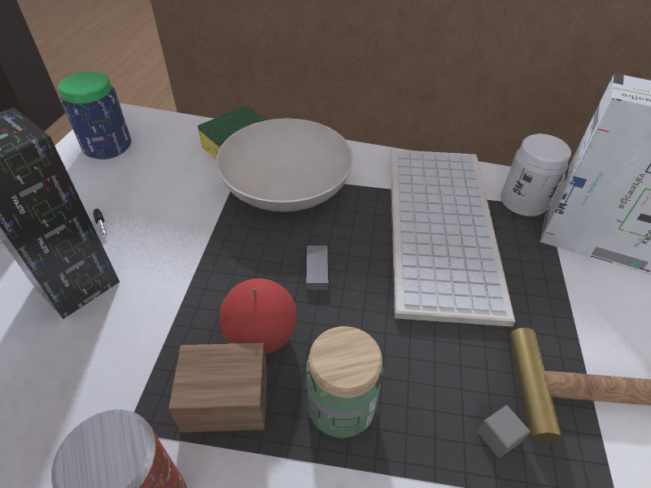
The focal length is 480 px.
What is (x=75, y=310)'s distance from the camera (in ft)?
1.76

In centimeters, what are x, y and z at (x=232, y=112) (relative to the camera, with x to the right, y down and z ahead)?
(-14.5, -20.4, 74.7)

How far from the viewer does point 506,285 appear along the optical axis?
1.827 ft

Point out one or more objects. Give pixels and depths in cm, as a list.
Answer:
- box [47, 220]: 45.6 cm
- bowl [285, 163]: 71.8 cm
- keyboard [444, 241]: 59.7 cm
- hammer [563, 387]: 46.1 cm

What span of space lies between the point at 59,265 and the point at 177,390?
19.2cm

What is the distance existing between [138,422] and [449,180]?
507 millimetres

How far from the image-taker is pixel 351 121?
3.331 ft

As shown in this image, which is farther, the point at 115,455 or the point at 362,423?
the point at 362,423

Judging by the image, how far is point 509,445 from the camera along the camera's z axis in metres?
0.42

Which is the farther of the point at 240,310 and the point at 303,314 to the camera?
the point at 303,314

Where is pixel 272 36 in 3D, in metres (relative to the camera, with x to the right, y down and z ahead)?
(-0.102, -0.399, 0.924)

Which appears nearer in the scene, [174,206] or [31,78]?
[174,206]

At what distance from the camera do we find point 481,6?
2.609ft

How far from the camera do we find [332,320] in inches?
21.09

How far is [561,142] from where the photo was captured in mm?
609

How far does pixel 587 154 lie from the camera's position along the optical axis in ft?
1.70

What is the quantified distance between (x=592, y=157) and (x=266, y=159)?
42.7 centimetres

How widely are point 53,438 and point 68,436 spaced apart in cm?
14.9
